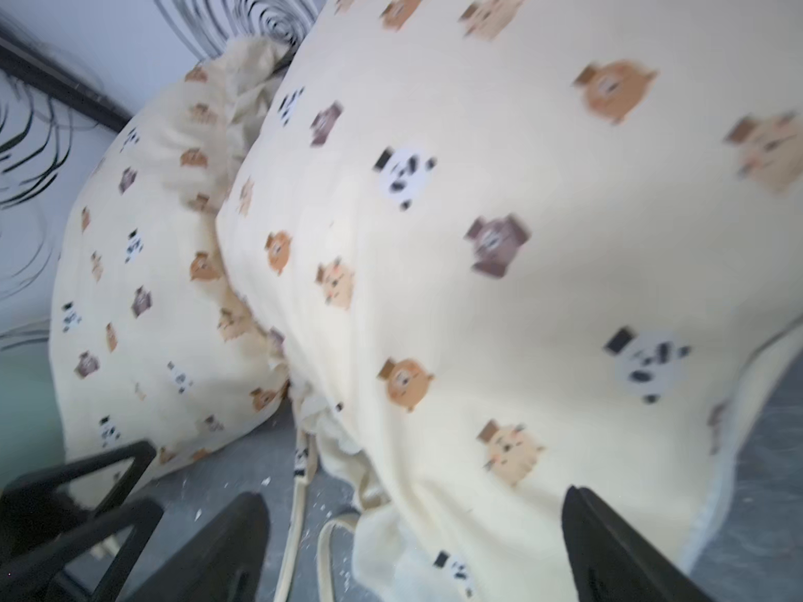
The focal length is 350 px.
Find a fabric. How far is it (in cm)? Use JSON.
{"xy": [168, 369], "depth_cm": 35.1}
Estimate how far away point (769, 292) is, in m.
0.142
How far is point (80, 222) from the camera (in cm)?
42.4
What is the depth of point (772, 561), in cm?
17.8
